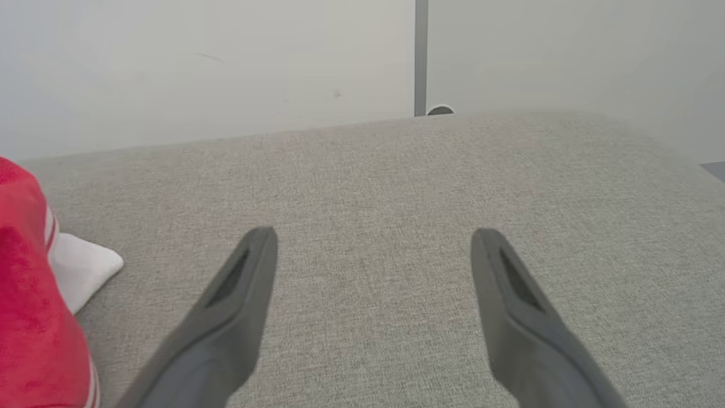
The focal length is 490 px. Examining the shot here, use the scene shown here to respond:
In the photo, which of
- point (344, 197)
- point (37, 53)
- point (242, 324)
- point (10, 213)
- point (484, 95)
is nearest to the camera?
point (242, 324)

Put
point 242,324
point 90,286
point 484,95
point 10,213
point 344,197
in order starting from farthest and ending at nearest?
point 484,95
point 344,197
point 90,286
point 10,213
point 242,324

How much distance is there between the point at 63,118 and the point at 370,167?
414mm

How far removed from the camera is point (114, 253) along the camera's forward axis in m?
0.27

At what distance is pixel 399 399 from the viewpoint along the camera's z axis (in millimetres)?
207

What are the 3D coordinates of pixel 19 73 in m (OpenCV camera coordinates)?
(-0.373, -0.141, 0.526)

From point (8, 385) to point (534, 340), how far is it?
6.96 inches

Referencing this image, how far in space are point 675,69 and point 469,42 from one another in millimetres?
331

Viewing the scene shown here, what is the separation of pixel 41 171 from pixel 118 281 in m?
0.17

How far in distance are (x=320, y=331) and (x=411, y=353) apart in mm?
42

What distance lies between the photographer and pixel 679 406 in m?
0.20

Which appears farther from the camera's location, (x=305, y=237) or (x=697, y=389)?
(x=305, y=237)

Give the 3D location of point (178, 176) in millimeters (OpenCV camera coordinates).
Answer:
(-129, -19, 350)

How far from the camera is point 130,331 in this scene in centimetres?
23.5

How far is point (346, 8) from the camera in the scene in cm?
54.7

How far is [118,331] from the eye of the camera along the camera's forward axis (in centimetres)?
23.5

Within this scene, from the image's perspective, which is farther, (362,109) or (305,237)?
(362,109)

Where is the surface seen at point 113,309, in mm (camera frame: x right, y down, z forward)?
(-120, 51, 245)

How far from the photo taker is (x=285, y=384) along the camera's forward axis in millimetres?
213

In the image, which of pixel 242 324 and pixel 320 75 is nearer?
pixel 242 324

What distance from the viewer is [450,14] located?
2.057ft

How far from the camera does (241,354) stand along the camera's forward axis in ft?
0.29

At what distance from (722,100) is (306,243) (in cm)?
79.5
